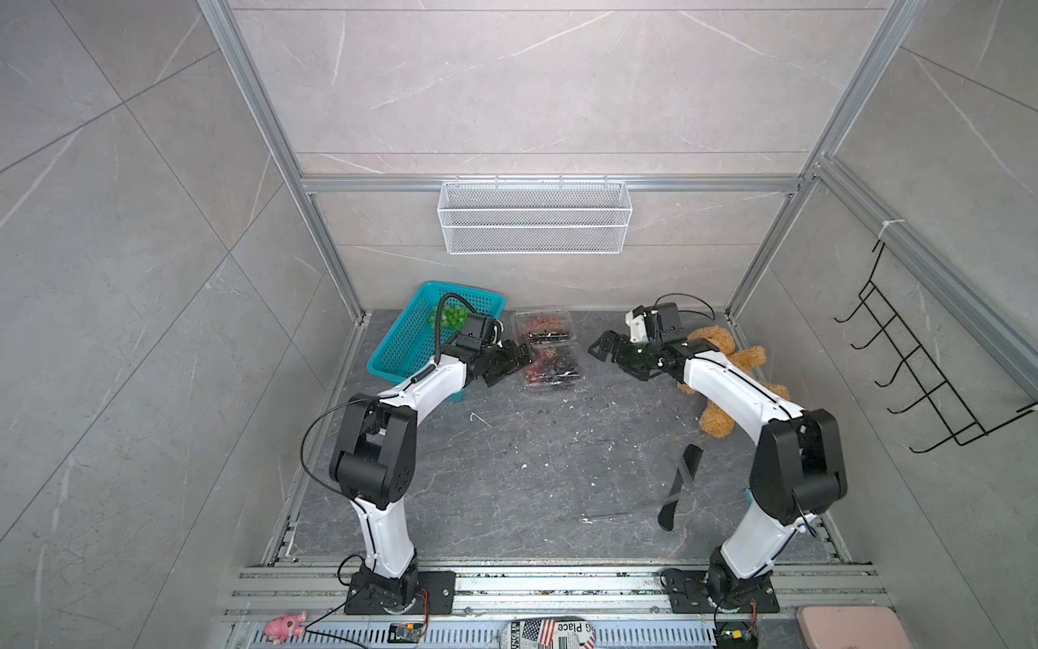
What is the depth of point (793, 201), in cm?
95.8
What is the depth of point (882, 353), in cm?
77.2
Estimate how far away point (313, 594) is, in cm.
76.4
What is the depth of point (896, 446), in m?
0.742
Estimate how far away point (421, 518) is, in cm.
84.5
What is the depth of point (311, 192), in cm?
94.5
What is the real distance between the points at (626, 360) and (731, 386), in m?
0.266
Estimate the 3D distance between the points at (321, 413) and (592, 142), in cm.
96.4
